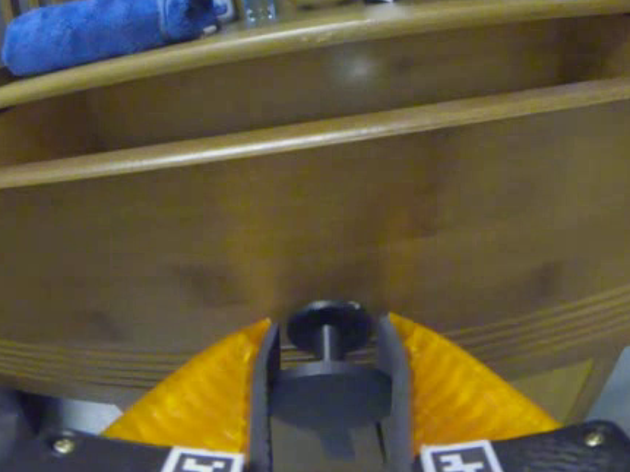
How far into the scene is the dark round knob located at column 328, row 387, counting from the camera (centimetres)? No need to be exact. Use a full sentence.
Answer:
The distance between the lens and the dark round knob located at column 328, row 387 is 13 cm.
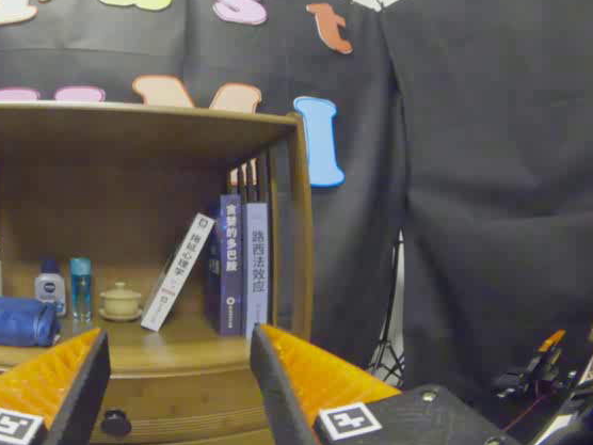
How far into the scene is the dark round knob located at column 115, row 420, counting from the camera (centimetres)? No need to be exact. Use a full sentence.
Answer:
The distance between the lens and the dark round knob located at column 115, row 420 is 30 cm.
